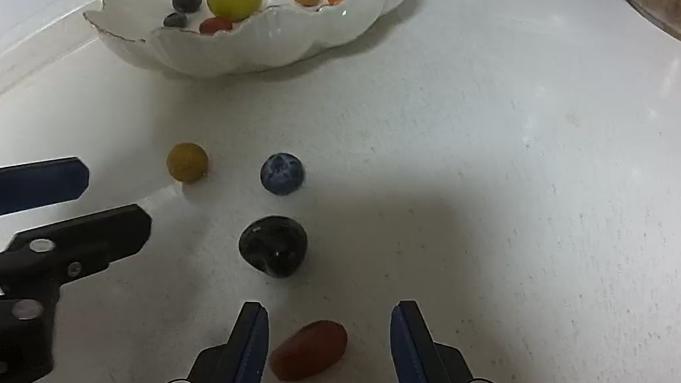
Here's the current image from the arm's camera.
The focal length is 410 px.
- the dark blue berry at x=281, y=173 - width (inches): 0.9
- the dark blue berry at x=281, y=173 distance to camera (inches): 8.0
